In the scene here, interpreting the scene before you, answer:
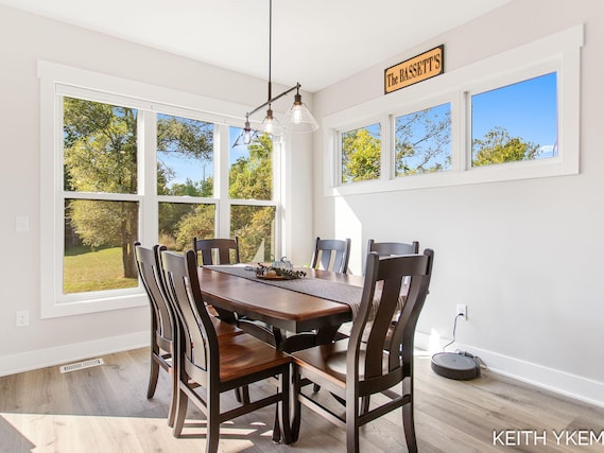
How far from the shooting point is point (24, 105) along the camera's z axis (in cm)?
263

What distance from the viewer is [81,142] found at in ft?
9.77

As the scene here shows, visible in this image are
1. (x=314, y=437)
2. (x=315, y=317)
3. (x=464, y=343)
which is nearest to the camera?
(x=315, y=317)

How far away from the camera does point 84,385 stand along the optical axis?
7.87 ft

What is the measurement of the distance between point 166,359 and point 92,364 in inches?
39.9

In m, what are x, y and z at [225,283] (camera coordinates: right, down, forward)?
(-0.45, 0.33, 2.11)

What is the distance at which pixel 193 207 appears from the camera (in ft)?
11.7

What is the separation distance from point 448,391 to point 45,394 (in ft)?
8.55

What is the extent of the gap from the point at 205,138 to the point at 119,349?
83.5 inches

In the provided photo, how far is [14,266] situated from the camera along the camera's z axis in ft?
8.56

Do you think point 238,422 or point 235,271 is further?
point 235,271

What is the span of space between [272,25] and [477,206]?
2147 millimetres

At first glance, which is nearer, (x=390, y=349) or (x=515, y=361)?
(x=390, y=349)

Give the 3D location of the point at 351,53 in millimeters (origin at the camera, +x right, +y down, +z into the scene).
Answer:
(460, -1607, 3408)

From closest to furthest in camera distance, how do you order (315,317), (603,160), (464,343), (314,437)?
1. (315,317)
2. (314,437)
3. (603,160)
4. (464,343)

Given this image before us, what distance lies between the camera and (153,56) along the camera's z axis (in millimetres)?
3232

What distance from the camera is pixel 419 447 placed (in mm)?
1833

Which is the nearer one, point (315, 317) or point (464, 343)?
point (315, 317)

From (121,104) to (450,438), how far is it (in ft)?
11.2

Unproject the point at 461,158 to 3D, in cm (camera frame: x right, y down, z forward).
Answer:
(129, -55, 301)

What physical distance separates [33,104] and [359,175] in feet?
9.74

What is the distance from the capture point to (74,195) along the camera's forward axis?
291 cm

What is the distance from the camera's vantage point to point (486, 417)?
212cm
